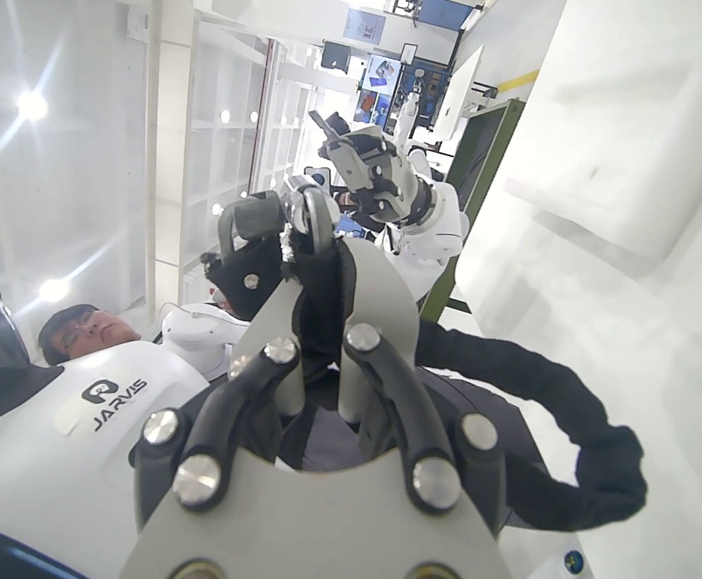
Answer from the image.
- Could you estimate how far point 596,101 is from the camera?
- I'd estimate 356 millimeters.
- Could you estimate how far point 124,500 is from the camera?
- I'd estimate 281 millimeters.
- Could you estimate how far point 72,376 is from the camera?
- I'd estimate 338 millimeters.
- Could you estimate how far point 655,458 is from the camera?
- I'd estimate 227 millimeters.
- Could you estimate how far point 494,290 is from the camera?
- I'd estimate 531 millimeters.
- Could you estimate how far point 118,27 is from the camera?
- I'd estimate 3095 millimeters.
